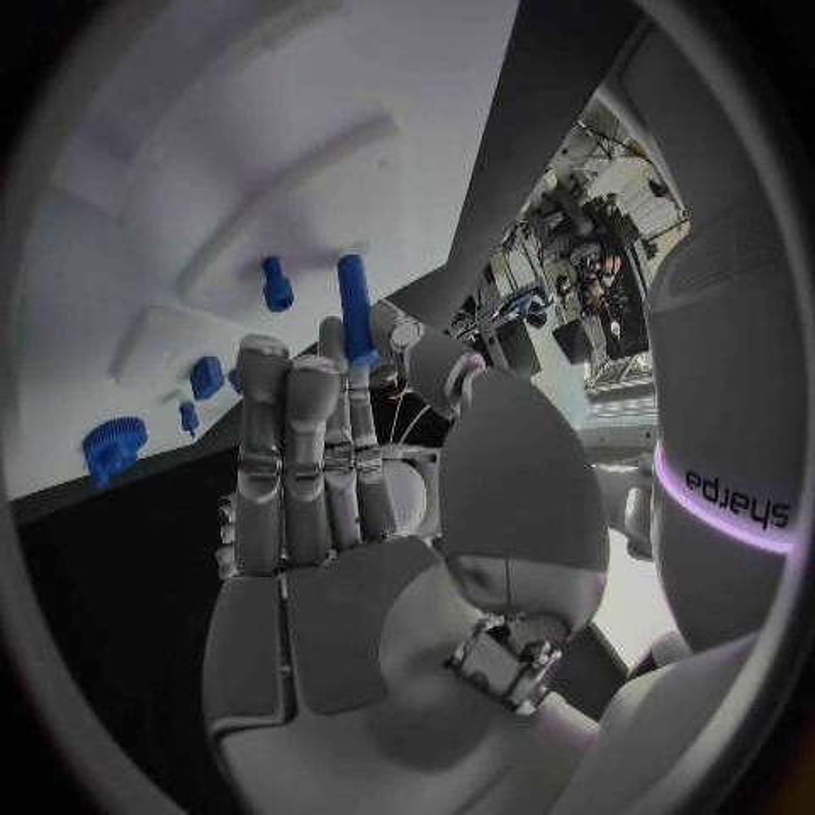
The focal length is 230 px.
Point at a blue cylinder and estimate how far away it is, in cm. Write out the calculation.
Pixel: (279, 292)
Opposite edges: (271, 256), (282, 310)
Size in the image = √((282 − 271)² + (310 − 256)²) = 55 px
Physical size ≈ 2.2 cm
Depth = focal length × physical size / size in the image = 230 × 2.2 / 55 = 9.2 cm
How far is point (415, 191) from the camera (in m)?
0.105
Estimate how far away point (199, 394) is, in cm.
11.3
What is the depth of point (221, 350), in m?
0.123
